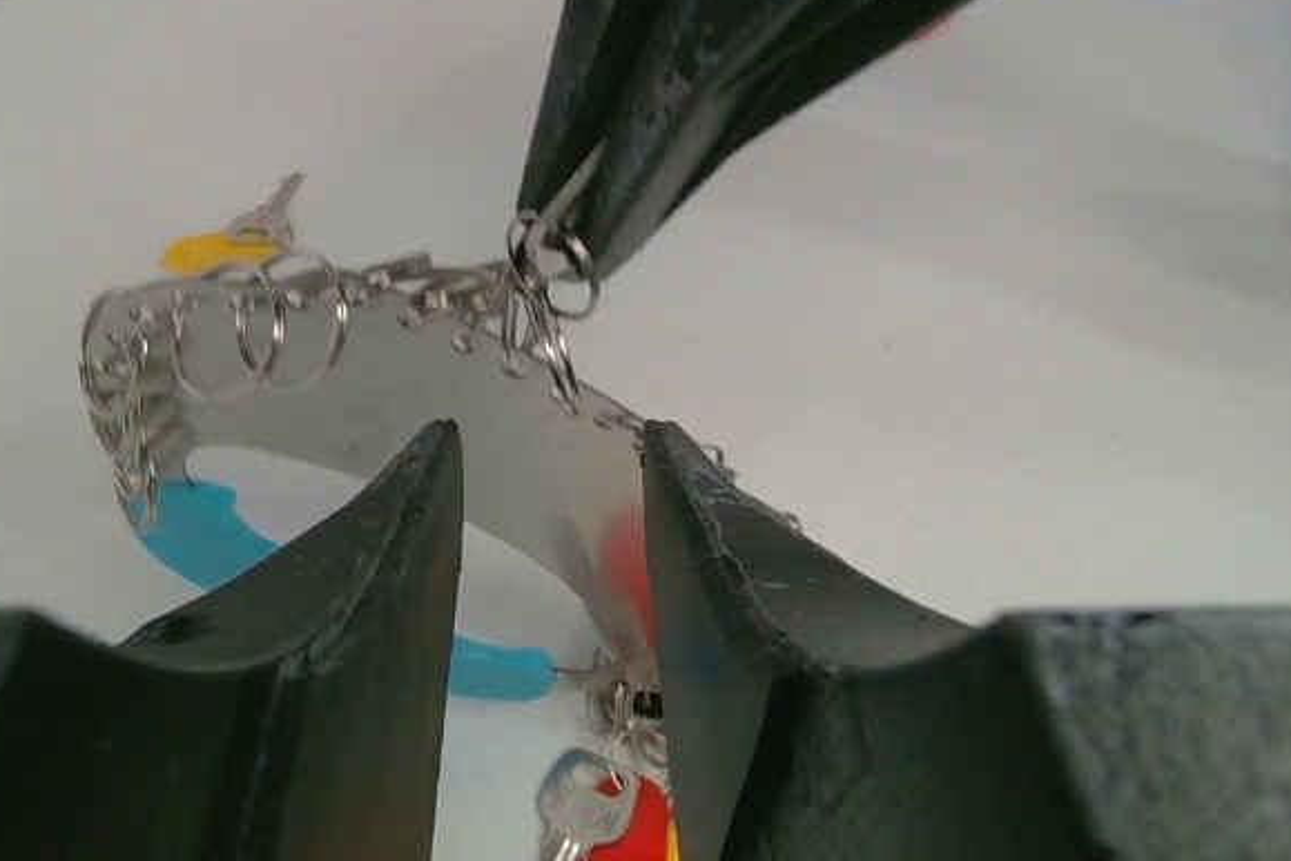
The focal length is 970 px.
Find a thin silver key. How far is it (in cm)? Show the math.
Location: (587, 815)
Edge pixels: (538, 805), (634, 805)
Size in pixels = 634 − 538 = 96 px
True size ≈ 2.4 cm
Distance from the camera = focal length × true size ÷ size in pixels = 970 × 2.4 ÷ 96 = 24.2 cm
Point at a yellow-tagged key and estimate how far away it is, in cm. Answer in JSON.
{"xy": [259, 235], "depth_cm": 40.2}
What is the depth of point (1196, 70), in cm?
46.2
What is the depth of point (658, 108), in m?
0.11
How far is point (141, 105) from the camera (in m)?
0.48
